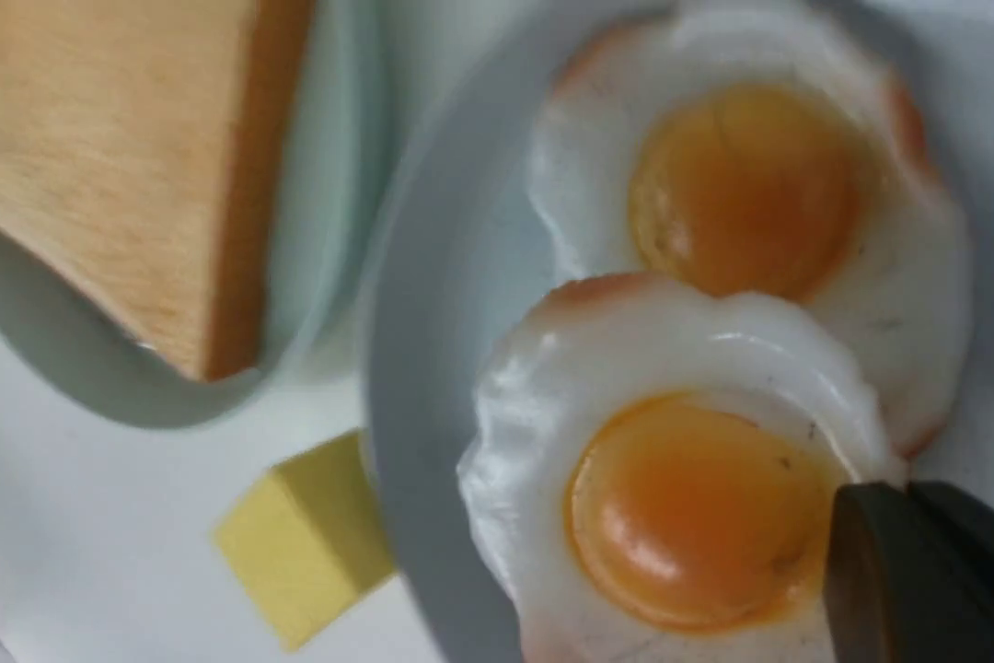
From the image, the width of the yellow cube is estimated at 39 mm.
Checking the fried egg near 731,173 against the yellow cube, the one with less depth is the fried egg.
